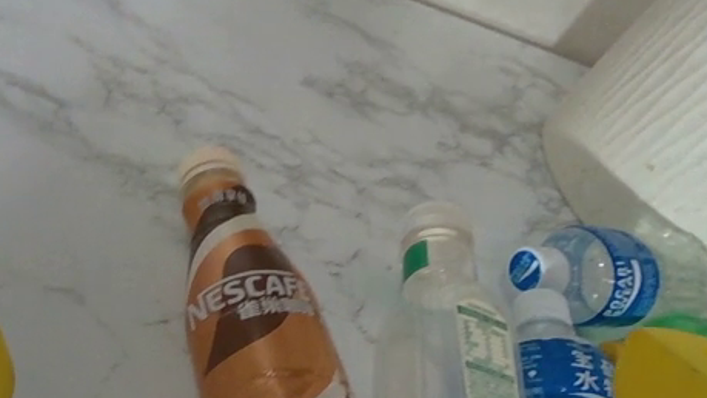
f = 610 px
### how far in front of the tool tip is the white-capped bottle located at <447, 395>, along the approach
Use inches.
4.0in

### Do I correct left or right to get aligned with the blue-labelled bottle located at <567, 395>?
right

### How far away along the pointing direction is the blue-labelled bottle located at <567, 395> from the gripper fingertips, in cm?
12.4cm

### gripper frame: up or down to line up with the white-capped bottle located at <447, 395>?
down

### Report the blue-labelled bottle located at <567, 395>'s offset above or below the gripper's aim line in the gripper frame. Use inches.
6.1in down

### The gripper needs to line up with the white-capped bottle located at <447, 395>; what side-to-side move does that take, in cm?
5.5cm to the right

